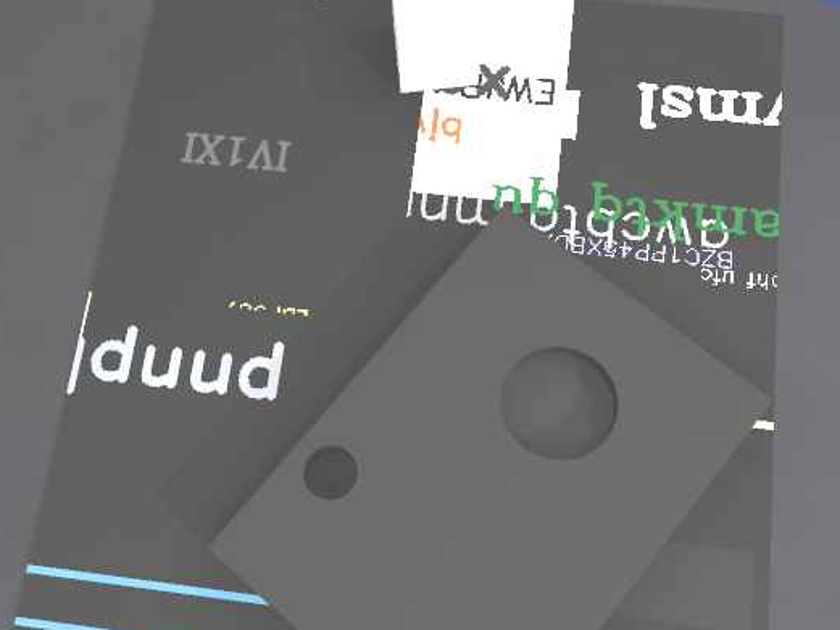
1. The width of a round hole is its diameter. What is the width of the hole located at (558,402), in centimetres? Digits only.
4.5
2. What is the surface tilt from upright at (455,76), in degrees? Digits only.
0
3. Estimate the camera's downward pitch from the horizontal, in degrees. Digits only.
70
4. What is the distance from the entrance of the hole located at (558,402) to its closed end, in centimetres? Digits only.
0.8
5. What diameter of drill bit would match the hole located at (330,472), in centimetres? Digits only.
2.1
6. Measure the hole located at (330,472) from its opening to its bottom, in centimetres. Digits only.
1.3
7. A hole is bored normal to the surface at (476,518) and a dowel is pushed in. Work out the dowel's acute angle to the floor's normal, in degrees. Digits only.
0
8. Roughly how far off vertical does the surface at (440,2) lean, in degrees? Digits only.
90
